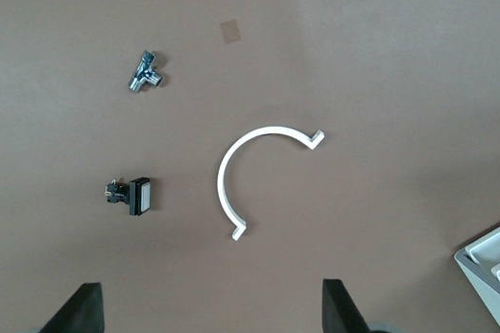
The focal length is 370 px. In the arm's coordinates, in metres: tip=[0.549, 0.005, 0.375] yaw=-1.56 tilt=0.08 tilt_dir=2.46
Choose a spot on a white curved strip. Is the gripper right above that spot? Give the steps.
White curved strip: pixel (310, 143)
Where the gripper would land: (245, 150)
Error right in the image ≈ 0.091 m
Error up in the image ≈ 0.013 m
Image right, in the arm's axes = (cos(yaw), sin(yaw)) = (cos(-1.56), sin(-1.56)) = (0.011, -1.000)
Image up, in the arm's axes = (-sin(yaw), cos(yaw)) = (1.000, 0.011)
Move = error right × image right + error up × image up = 0.091 × (0.011, -1.000) + 0.013 × (1.000, 0.011) = (0.014, -0.091) m
New position = tip + move = (0.549, 0.005) + (0.014, -0.091) = (0.563, -0.086) m
Distance to move = √(0.014² + (-0.091)²) = 0.092 m
Lined up (within 0.02 m)? 0.092 ≥ 0.02, so no
